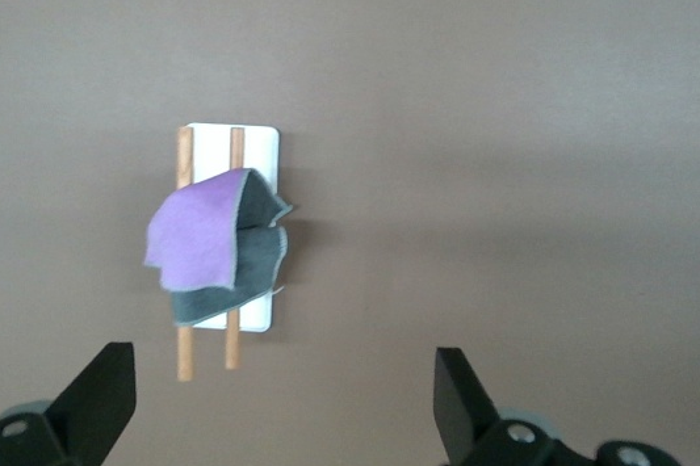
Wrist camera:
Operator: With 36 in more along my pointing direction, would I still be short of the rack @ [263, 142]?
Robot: No
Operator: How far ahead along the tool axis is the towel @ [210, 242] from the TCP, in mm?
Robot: That'd be 287 mm.
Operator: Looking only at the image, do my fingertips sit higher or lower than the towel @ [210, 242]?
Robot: The fingertips are lower in the image.
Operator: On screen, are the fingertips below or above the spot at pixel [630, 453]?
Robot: In the photo, the fingertips are above the spot at pixel [630, 453].
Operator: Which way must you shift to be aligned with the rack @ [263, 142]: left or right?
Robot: Hmm, left.
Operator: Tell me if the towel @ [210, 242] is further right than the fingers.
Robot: No
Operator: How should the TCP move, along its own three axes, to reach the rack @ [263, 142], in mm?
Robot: It's 52 mm left, 70 mm up and 414 mm forward in the gripper's frame.
